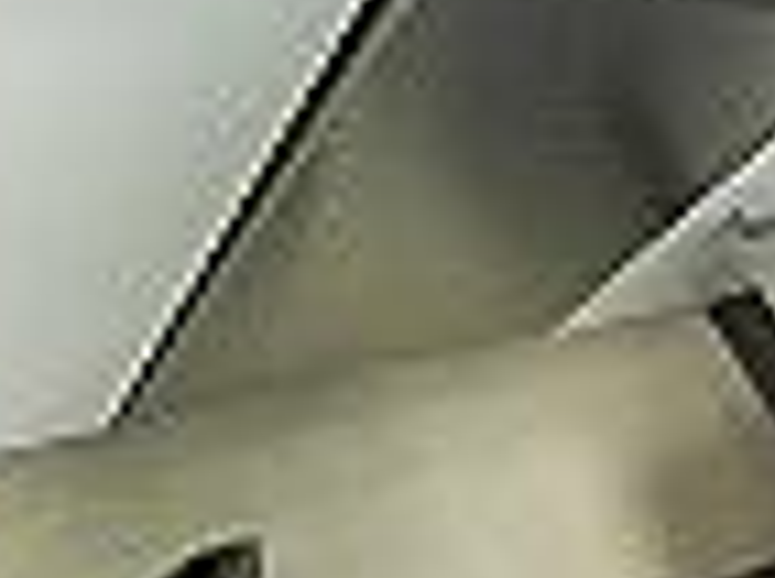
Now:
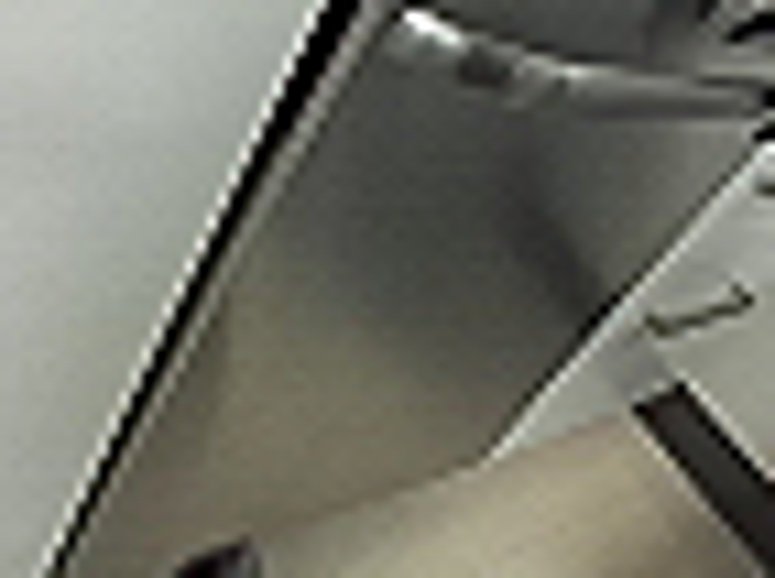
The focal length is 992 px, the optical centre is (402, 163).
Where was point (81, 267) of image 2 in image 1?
[197, 91]
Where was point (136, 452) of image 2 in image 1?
[228, 273]
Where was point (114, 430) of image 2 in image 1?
[211, 250]
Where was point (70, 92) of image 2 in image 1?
out of view
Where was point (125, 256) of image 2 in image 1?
[237, 86]
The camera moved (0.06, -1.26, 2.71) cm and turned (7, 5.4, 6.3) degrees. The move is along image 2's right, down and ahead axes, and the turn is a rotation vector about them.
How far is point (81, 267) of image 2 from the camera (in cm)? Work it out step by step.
In image 1: (197, 91)
Lens distortion: small
Corrected for the turn = (197, 91) rotated by (-7, -5.4, -6.3) degrees = (97, 241)
Disparity in y = 241 − 267 = -26 px
Pixels from centre = 241 − 163 = 78 px
Depth = (focal length × move down − pixels from centre × move ahead) ÷ disparity = (992 × (-1.26) − 78 × 2.71) ÷ (-26) = (-1249.92 − 211.38) ÷ (-26) = -1461.3 ÷ (-26) = 56.2 cm
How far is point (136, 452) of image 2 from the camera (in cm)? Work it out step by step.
In image 1: (228, 273)
Lens distortion: small
Corrected for the turn = (228, 273) rotated by (-7, -5.4, -6.3) degrees = (145, 426)
Disparity in y = 426 − 452 = -26 px
Pixels from centre = 426 − 163 = 263 px
Depth = (focal length × move down − pixels from centre × move ahead) ÷ disparity = (992 × (-1.26) − 263 × 2.71) ÷ (-26) = (-1249.92 − 712.73) ÷ (-26) = -1962.65 ÷ (-26) = 75.5 cm
